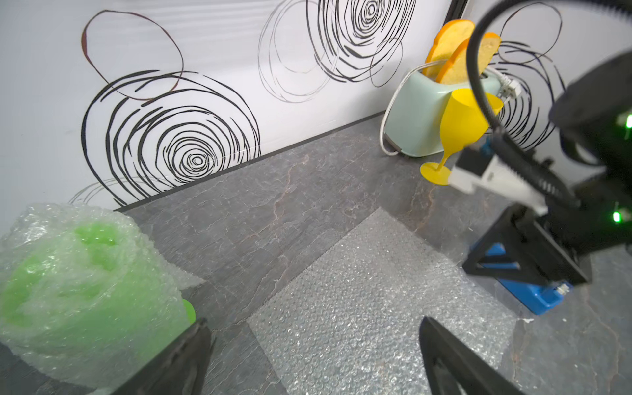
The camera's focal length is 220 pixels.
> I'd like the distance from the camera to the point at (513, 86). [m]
It's 0.442 m away.
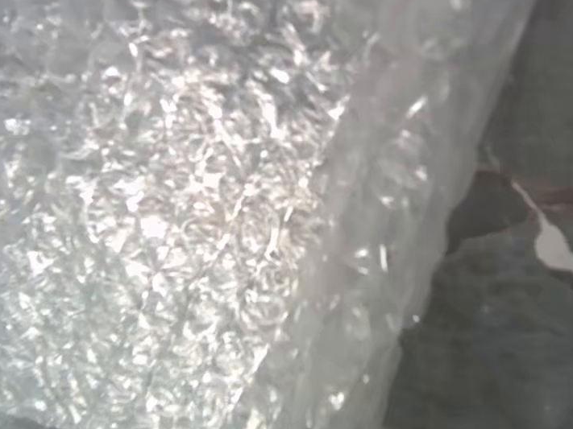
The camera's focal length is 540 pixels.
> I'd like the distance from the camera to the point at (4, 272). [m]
It's 0.124 m away.
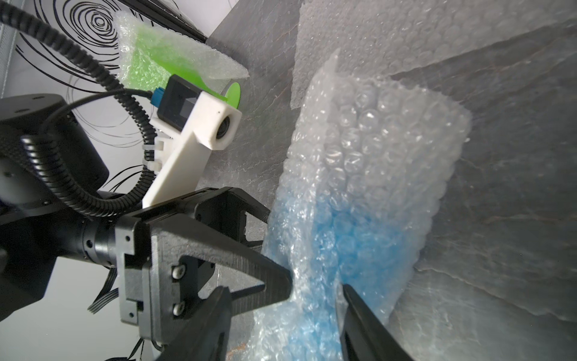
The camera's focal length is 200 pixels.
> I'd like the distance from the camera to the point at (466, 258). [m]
It's 0.121 m away.
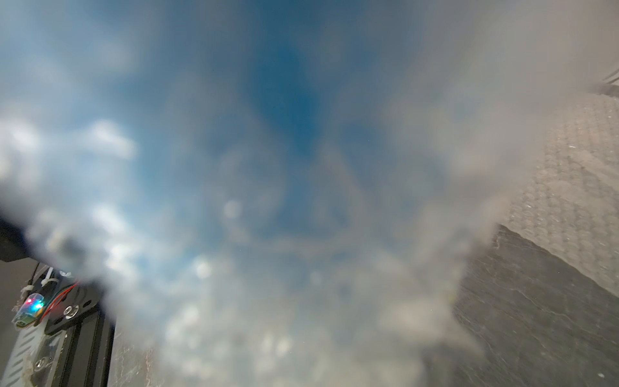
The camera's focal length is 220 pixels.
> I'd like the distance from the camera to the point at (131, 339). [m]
It's 0.244 m away.
